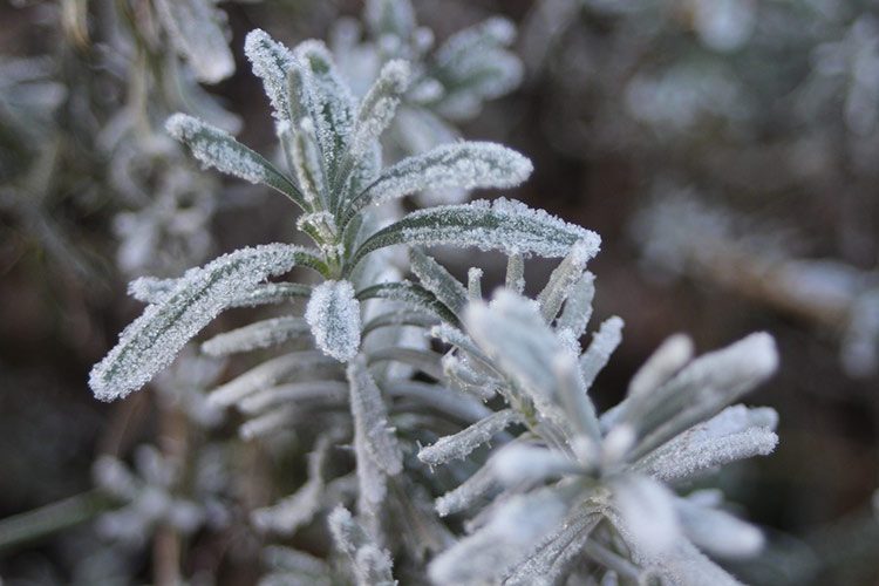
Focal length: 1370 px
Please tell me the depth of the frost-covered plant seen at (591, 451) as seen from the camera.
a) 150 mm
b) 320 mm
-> a
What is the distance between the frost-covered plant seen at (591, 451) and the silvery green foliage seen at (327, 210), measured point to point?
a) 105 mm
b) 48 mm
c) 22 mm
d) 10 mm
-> b
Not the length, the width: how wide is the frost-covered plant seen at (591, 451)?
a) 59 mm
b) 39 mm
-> b
